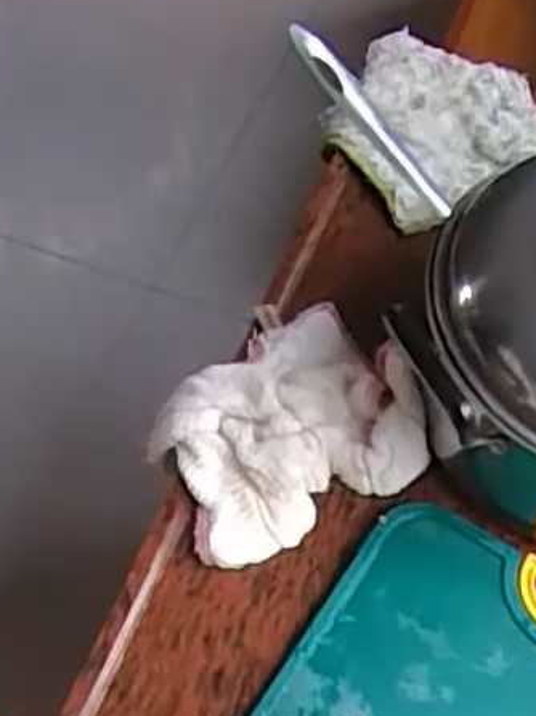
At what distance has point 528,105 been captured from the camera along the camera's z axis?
697 millimetres

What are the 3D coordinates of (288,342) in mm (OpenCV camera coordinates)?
(13, -9, 583)

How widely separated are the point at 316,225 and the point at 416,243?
6.7 cm

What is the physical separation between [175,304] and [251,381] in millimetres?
1118

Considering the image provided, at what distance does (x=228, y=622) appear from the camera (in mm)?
490

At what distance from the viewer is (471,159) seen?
68.1 cm

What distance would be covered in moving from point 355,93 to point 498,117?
20.5cm

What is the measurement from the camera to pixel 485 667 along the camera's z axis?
476 millimetres

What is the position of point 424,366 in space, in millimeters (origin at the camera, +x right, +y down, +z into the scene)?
(71, 4, 433)

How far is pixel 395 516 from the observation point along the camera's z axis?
517 mm

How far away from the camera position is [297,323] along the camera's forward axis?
23.21 inches

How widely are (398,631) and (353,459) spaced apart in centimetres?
9.6

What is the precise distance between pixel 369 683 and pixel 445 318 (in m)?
0.185

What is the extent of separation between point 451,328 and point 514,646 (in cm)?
16.4

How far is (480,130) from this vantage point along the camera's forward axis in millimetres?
684

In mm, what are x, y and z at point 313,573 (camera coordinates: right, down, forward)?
(25, 115, 510)

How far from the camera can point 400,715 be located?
461 mm

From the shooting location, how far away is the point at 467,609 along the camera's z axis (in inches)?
19.34
